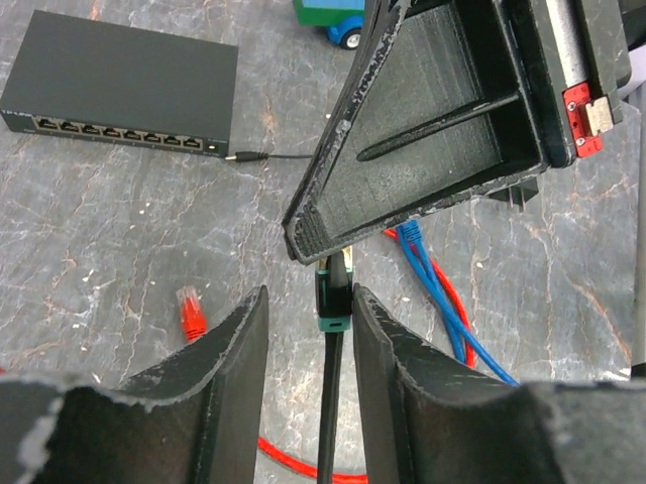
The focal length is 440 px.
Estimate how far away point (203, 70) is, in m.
0.354
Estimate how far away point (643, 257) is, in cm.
41.8
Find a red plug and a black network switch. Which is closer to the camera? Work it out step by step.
Red plug: at (192, 317), depth ~ 28.4 cm
Black network switch: at (112, 83), depth ~ 32.8 cm
Depths: 28.4 < 32.8
Answer: red plug
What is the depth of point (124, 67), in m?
0.337
